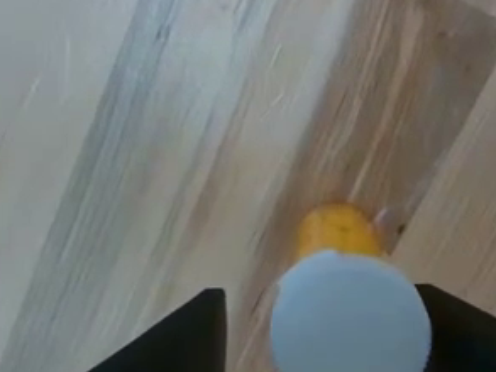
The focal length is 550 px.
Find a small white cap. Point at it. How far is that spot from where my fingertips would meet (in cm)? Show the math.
Where the fingertips would meet: at (314, 311), depth ≈ 11.0 cm
Small white cap: at (351, 327), depth ≈ 8.9 cm
Ahead = object depth - fingertip depth = 8.9 - 11.0 = -2.1 cm
Right of the fingertips ≈ 0.4 cm
Down from the fingertips ≈ -0.1 cm
Distance = √(ahead² + right² + down²) = √((-2.1)² + 0.4² + (-0.1)²) = 2.1 cm
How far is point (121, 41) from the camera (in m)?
0.142
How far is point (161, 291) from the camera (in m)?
0.156
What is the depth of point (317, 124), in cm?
14.3
